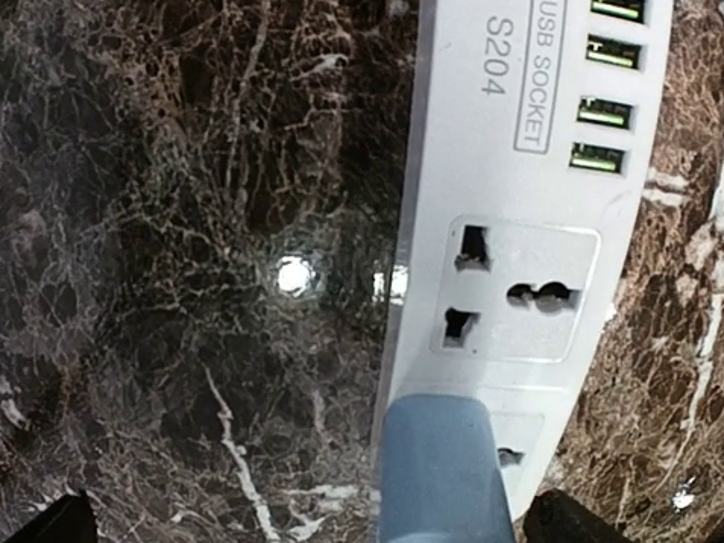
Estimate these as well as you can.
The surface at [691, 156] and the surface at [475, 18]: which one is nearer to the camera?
the surface at [475, 18]

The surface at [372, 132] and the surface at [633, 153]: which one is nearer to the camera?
the surface at [633, 153]

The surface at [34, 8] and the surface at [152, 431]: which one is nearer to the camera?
the surface at [34, 8]

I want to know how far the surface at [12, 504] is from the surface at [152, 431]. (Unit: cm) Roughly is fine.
~12cm

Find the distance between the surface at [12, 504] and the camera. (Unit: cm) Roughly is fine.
~21cm

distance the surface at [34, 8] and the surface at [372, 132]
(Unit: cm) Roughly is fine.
~10cm

